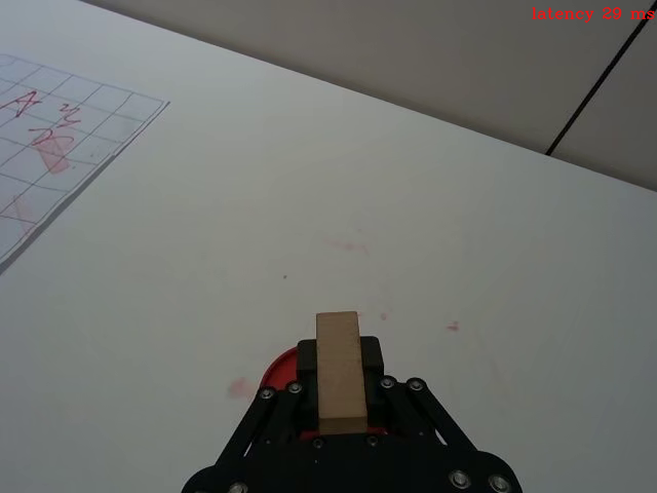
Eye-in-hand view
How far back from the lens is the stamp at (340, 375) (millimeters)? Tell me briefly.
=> The depth of the stamp at (340, 375) is 148 millimetres.
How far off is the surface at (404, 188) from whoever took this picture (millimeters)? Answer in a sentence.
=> The distance from the camera to the surface at (404, 188) comes out to 296 millimetres.
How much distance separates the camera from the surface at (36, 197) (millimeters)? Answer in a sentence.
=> The distance from the camera to the surface at (36, 197) comes out to 240 millimetres.
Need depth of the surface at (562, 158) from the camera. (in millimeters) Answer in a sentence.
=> The camera sees the surface at (562, 158) at a depth of 409 millimetres.
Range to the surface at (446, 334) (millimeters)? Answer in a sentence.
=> The distance from the camera to the surface at (446, 334) is 240 millimetres.
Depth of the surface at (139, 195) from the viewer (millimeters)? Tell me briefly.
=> The surface at (139, 195) sits 252 millimetres from the camera.
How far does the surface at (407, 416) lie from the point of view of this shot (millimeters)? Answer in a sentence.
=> The photo places the surface at (407, 416) at a depth of 129 millimetres.
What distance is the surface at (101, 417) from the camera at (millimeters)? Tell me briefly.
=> The surface at (101, 417) sits 187 millimetres from the camera.
